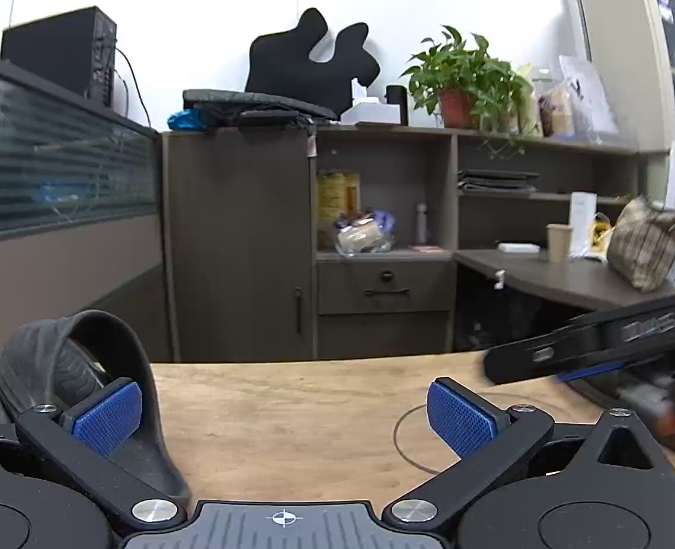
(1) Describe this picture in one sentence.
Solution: A gripper with blue-padded fingers is held over a light wooden table with a dark slipper on its left side, in an office with grey-brown cabinets, shelves and a leafy potted plant behind.
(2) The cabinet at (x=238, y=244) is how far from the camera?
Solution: 46.3 inches.
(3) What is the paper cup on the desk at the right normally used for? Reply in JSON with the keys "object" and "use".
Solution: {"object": "paper cup", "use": "holding drinks"}
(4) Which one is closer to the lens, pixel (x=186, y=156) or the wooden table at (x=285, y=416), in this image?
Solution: The wooden table at (x=285, y=416).
